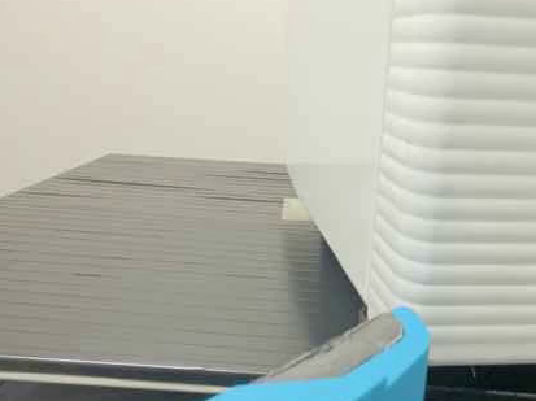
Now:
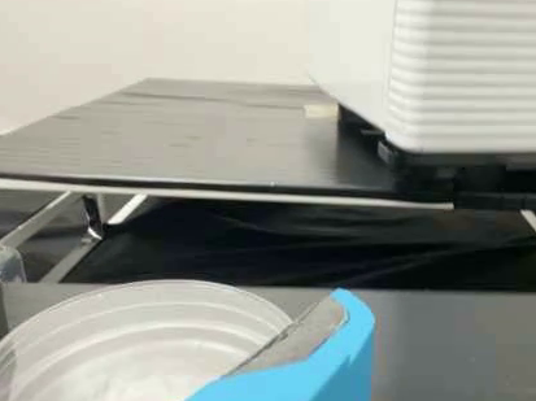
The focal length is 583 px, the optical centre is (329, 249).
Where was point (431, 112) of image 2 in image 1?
[445, 304]
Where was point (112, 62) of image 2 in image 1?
[78, 131]
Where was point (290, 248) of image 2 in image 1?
hidden
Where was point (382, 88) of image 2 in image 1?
[365, 238]
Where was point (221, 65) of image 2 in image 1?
[201, 137]
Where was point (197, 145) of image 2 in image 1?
[114, 277]
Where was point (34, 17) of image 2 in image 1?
out of view
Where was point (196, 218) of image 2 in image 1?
hidden
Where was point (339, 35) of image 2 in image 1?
[315, 133]
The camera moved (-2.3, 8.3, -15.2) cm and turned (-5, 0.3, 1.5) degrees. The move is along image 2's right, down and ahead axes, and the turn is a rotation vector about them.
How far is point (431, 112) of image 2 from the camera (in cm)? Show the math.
In image 1: (445, 304)
Lens distortion: small
With the camera's turn undone = (445, 304) rotated by (5, -0.3, -1.5) degrees = (442, 250)
Parallax in y = 250 - 112 = 138 px
Pixels from centre = 250 - 249 = 1 px
Depth = (focal length · move down - pixels from centre · move ahead) / parallax = (583 · 8.3 - 1 · (-15.2)) / 138 = (4838.9 - (-15.2)) / 138 = 4854.1 / 138 = 35.2 cm
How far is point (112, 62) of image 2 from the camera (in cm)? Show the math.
In image 1: (78, 131)
Lens distortion: small
With the camera's turn undone = (78, 131) rotated by (5, -0.3, -1.5) degrees = (65, 83)
Parallax in x = 65 - 112 = -47 px
Pixels from centre = 65 - 329 = -264 px
Depth = (focal length · move right - pixels from centre · move ahead) / parallax = (583 · (-2.3) - (-264) · (-15.2)) / (-47) = (-1340.9 - 4012.8) / (-47) = -5353.7 / (-47) = 113.9 cm
